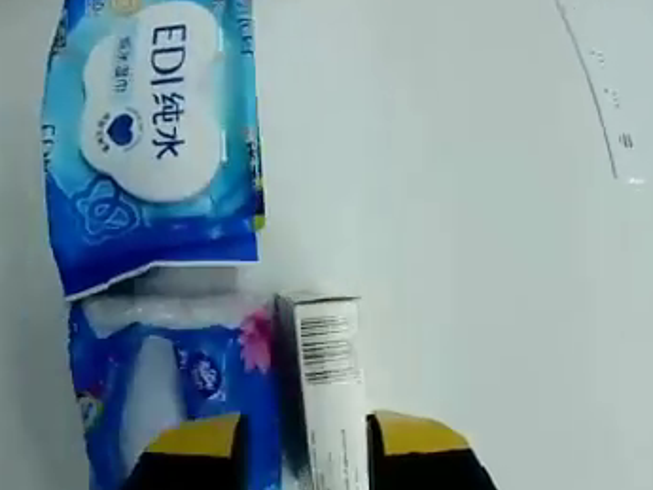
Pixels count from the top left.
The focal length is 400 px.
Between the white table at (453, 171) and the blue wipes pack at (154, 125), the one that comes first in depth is the blue wipes pack.
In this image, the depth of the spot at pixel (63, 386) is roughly 180mm.
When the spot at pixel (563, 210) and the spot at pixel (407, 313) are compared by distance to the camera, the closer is the spot at pixel (407, 313).
